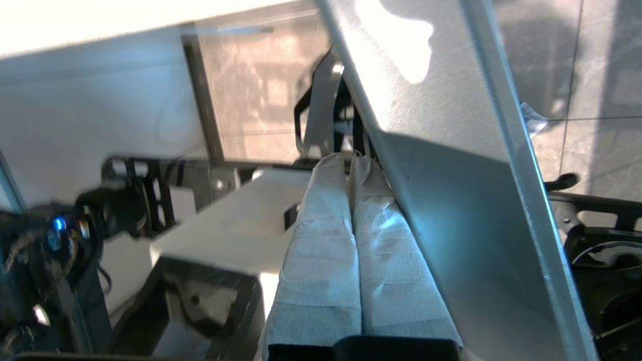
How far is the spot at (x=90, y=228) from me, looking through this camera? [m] About 0.442 m
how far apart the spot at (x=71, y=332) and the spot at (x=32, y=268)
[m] About 0.098 m
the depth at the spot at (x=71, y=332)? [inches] About 16.5 in
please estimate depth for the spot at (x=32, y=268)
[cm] About 37.8 cm
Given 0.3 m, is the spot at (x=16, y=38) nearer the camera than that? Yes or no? No
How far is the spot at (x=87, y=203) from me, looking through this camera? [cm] About 45.4 cm
